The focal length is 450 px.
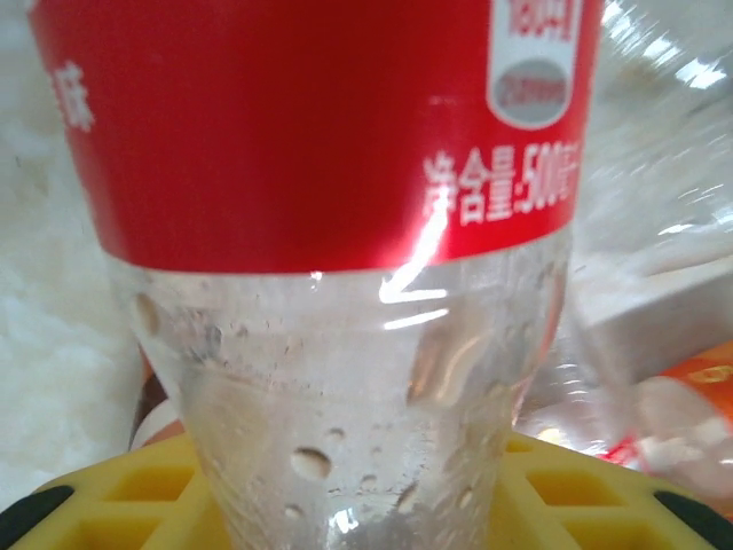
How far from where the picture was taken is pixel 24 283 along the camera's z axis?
0.758ft

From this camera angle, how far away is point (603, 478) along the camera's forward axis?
68 millimetres

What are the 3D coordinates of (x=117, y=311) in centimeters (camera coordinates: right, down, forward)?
(-12.6, 1.7, 23.4)

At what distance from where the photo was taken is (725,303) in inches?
9.95

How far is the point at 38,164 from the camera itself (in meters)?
0.232

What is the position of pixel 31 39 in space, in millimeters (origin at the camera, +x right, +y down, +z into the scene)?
(-170, -124, 232)

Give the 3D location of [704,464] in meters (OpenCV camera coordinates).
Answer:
(0.160, 0.086, 0.206)

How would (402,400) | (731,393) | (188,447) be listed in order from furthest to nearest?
(731,393), (188,447), (402,400)

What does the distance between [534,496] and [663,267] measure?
0.242m

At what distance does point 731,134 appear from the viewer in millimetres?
253

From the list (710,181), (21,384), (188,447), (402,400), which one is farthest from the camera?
(710,181)

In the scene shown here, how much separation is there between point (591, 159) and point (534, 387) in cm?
13.0

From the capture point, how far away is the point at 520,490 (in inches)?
2.51

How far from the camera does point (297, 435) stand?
5.1 centimetres

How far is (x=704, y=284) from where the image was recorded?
0.252 metres

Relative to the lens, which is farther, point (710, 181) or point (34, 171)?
point (710, 181)

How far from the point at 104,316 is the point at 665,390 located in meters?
0.283

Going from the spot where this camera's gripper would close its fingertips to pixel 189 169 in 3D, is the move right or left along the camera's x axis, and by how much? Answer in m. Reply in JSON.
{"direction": "left", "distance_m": 0.018}

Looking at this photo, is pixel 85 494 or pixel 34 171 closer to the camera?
pixel 85 494

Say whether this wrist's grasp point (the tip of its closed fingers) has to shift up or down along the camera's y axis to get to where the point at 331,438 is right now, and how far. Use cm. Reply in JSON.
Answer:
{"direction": "up", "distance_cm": 1.6}

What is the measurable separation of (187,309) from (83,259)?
0.716 ft

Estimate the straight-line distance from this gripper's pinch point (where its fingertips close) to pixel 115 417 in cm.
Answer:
19.3

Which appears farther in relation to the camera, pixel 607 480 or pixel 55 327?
pixel 55 327

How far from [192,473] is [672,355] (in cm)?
27.2

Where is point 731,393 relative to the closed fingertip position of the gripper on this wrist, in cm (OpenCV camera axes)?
(16.4, 1.7, 10.4)

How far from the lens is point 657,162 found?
0.823 ft
